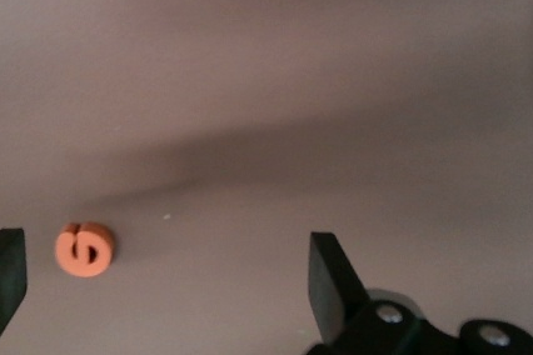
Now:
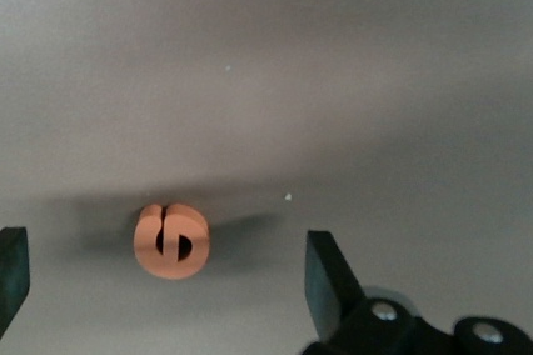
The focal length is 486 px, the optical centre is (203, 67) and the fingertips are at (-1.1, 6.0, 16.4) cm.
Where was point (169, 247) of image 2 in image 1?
[82, 254]
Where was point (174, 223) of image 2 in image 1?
[84, 237]
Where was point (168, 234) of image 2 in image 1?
[80, 245]
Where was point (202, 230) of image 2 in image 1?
[105, 242]
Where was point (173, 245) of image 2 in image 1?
[84, 253]
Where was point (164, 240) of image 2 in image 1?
[77, 249]
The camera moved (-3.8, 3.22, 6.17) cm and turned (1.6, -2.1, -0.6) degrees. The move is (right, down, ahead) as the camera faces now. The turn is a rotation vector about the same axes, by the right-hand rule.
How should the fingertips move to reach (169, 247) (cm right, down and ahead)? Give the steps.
Match in image 1: (82, 254)
Lens distortion: small
Corrected for the turn = (82, 254) rotated by (-1.6, 2.1, 0.6) degrees = (97, 267)
Parallax in x = 97 - 169 = -72 px
Pixels from centre = 97 - 203 = -106 px
Depth = (focal length * move right - pixels from centre * move ahead) / parallax = (486 * (-3.8) - (-106) * 6.17) / (-72) = (-1846.8 - (-654.02)) / (-72) = -1192.78 / (-72) = 16.6 cm
Right of the camera = (x - centre x) * depth / focal length = (169 - 203) * 16.6 / 486 = -1.2 cm
Down from the camera = (y - centre y) * depth / focal length = (247 - 67) * 16.6 / 486 = 6.1 cm
From the fingertips = (right, down, depth) - fingertips = (-1.2, 6.1, 16.6) - (-1.1, 6.0, 16.4) = (-0.1, 0.1, 0.2) cm
Between the fingers? yes
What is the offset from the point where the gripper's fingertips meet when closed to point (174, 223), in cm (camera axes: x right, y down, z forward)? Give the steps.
Match in image 1: (84, 237)
Lens distortion: small
Corrected for the turn = (84, 237) rotated by (-1.6, 2.1, 0.6) degrees = (100, 250)
Parallax in x = 100 - 174 = -74 px
Pixels from centre = 100 - 203 = -103 px
Depth = (focal length * move right - pixels from centre * move ahead) / parallax = (486 * (-3.8) - (-103) * 6.17) / (-74) = (-1846.8 - (-635.51)) / (-74) = -1211.29 / (-74) = 16.4 cm
Right of the camera = (x - centre x) * depth / focal length = (174 - 203) * 16.4 / 486 = -1.0 cm
Down from the camera = (y - centre y) * depth / focal length = (223 - 67) * 16.4 / 486 = 5.3 cm
From the fingertips = (right, down, depth) - fingertips = (-1.0, 5.3, 16.4) - (-1.1, 6.0, 16.4) = (0.1, -0.7, 0.0) cm
Between the fingers? yes
